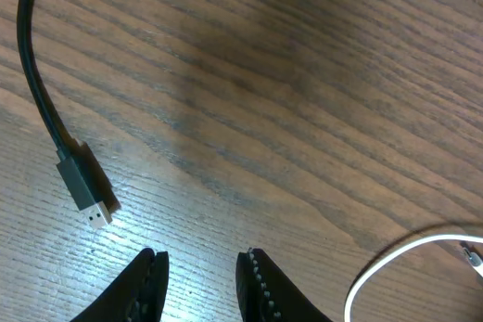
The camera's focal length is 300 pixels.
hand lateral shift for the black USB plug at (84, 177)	2.3 inches to the left
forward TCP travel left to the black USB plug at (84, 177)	2.5 inches
